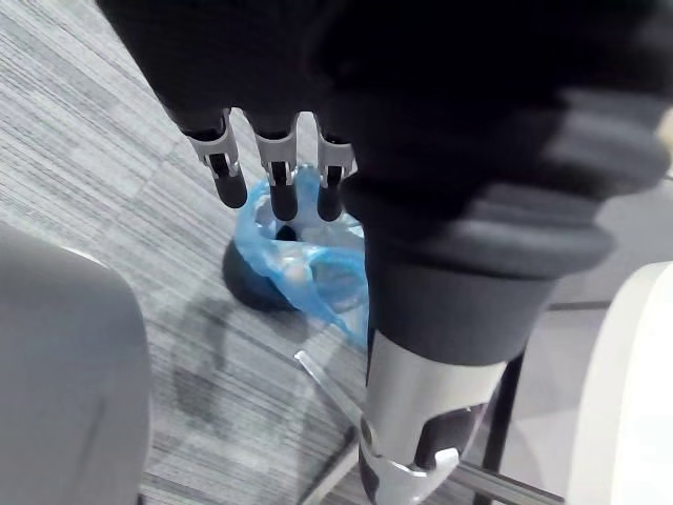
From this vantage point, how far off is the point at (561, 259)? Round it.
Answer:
2 in
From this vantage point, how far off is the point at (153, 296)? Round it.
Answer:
21 in
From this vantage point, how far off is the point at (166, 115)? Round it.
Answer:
23 in
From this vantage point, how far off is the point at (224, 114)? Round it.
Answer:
4 in
